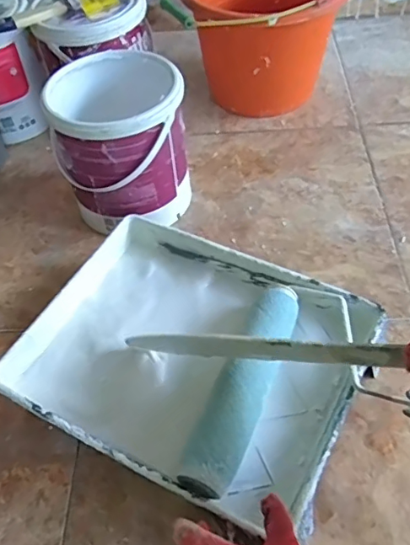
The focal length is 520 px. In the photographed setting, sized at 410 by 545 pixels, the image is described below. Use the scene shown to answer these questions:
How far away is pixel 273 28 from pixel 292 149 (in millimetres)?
188

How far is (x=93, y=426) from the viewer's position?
0.543 m

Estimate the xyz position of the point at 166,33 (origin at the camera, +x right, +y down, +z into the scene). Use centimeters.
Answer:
(-8.4, -51.5, 113.6)

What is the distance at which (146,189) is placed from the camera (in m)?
0.709

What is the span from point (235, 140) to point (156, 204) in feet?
0.840

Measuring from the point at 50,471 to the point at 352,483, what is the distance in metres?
0.319

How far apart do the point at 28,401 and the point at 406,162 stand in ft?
2.174

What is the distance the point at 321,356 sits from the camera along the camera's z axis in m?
0.450

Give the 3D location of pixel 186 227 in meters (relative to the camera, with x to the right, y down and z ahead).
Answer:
(-0.027, -0.068, 0.778)

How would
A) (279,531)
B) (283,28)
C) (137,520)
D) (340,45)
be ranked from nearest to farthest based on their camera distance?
1. (279,531)
2. (137,520)
3. (283,28)
4. (340,45)

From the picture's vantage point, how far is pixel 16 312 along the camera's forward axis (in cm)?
69.1

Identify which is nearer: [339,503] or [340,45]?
[339,503]

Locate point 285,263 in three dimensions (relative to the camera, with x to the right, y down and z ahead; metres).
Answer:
(0.110, -0.012, 0.718)

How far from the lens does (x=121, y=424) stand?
1.785 ft

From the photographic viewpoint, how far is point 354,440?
0.557 metres

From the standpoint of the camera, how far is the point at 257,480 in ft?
1.621

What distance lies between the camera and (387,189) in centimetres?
80.5

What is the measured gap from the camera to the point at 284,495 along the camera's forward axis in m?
0.483

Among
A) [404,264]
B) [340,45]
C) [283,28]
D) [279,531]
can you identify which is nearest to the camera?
[279,531]

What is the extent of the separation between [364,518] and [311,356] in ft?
0.606

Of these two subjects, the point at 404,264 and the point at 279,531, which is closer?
the point at 279,531

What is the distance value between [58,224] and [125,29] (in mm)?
311
